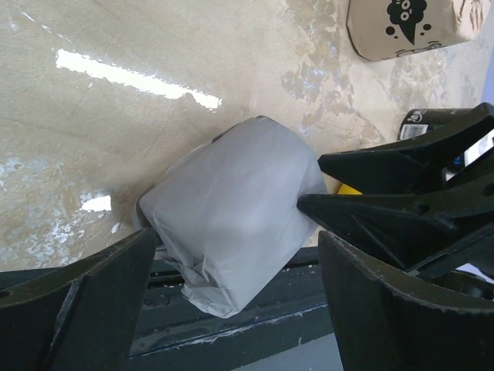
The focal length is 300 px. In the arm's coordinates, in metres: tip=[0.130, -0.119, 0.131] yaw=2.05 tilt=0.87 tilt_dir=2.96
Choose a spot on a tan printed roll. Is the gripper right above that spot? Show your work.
Tan printed roll: at (388, 28)
Going straight down, the gripper lands at: (196, 217)
Offset right in the picture ≈ 0.248 m
Offset up in the picture ≈ 0.161 m
Picture right, in the arm's axes = (cos(yaw), sin(yaw)) = (cos(2.05), sin(2.05)) = (-0.461, 0.887)
Picture up, in the arm's axes = (-sin(yaw), cos(yaw)) = (-0.887, -0.461)
Move = offset right * picture right + offset up * picture up = 0.248 * (-0.461, 0.887) + 0.161 * (-0.887, -0.461) = (-0.257, 0.146) m
Target = tip + move = (0.130, -0.119) + (-0.257, 0.146) = (-0.127, 0.027) m
Length of the move = sqrt((-0.257)^2 + 0.146^2) = 0.296 m
Lined up (within 0.02 m)? 0.296 >= 0.02, so no
